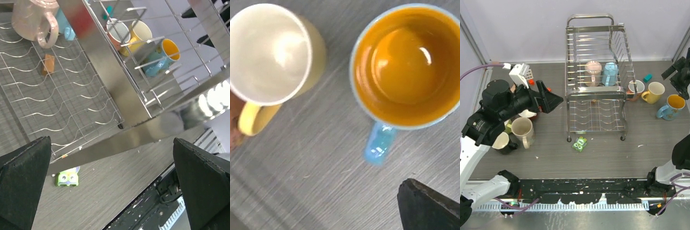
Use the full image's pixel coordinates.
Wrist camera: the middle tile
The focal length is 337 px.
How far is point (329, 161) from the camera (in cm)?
39.0
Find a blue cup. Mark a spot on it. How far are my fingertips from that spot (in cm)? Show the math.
Where the fingertips would meet: at (299, 185), depth ≈ 14.9 cm
Blue cup: at (412, 62), depth ≈ 32.5 cm
Forward = object depth - fingertip depth = 32.5 - 14.9 = 17.6 cm
Right of the fingertips ≈ 10.6 cm
Down from the fingertips ≈ -9.7 cm
Distance = √(forward² + right² + down²) = √(17.6² + 10.6² + (-9.7)²) = 22.7 cm
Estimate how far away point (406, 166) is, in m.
0.367
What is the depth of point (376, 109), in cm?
25.2
